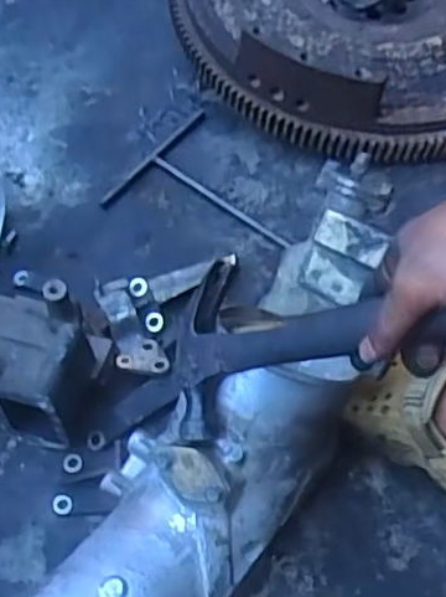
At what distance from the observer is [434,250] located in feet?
1.242

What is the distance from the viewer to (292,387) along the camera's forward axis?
21.16 inches

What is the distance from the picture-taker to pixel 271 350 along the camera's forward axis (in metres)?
0.495

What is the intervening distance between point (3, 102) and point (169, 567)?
0.643 meters

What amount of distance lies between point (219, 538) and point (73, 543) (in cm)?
19.3

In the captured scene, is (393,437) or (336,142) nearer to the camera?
(393,437)

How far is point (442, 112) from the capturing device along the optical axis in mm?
866

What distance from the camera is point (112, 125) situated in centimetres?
93.1

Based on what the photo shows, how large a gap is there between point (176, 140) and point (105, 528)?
0.516 metres

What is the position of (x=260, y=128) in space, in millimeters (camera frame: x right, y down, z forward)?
(41, -186, 888)

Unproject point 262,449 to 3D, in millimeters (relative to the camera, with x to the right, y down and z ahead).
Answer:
(30, 117, 551)

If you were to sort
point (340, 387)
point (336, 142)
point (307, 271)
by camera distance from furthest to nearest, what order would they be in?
1. point (336, 142)
2. point (307, 271)
3. point (340, 387)

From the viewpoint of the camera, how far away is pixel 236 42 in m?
0.869

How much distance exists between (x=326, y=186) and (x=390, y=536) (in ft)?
1.066

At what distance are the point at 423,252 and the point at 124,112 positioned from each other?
0.636 m

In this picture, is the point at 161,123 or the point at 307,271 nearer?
the point at 307,271

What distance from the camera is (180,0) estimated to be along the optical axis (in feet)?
2.978

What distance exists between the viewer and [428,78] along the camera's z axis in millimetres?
882

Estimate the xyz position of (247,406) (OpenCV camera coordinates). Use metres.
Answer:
(0.018, 0.082, 0.542)

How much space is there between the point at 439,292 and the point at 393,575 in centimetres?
38.2

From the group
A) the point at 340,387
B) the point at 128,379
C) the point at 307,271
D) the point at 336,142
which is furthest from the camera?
the point at 336,142

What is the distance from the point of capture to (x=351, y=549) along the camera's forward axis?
66.7 cm

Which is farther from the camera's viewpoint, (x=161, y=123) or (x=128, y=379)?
(x=161, y=123)
